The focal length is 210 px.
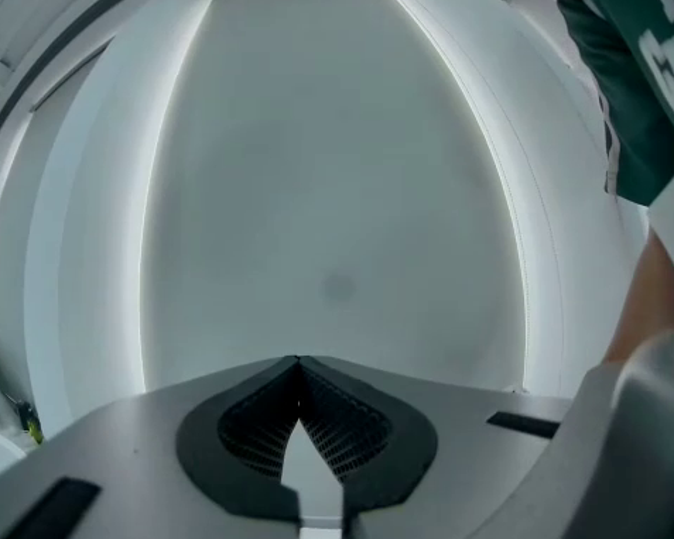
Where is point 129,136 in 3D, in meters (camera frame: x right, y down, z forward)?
(-0.431, -0.288, 0.269)

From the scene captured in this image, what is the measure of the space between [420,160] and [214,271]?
42.4 centimetres

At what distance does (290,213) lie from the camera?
0.348m

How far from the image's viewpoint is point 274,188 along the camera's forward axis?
1.150ft

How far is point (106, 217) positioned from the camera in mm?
245

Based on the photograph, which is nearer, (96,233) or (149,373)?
(96,233)

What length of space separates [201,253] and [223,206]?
98mm

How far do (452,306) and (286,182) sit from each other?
13.76 inches

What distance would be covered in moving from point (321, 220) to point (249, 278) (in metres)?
0.157

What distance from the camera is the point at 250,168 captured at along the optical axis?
1.157 ft

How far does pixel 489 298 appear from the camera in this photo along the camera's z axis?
33.8 centimetres

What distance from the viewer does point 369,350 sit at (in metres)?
0.330

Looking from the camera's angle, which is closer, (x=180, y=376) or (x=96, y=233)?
(x=96, y=233)

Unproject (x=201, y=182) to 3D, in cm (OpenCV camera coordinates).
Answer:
(-26.5, -17.4, 34.7)

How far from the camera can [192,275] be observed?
335mm

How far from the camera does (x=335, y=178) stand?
1.155 ft

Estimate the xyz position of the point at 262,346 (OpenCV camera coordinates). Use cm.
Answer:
(-12.2, 13.2, 33.3)

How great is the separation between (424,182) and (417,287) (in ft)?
0.588

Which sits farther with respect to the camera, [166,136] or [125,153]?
[166,136]

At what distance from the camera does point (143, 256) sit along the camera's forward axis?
1.072 feet

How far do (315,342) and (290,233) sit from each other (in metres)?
0.183
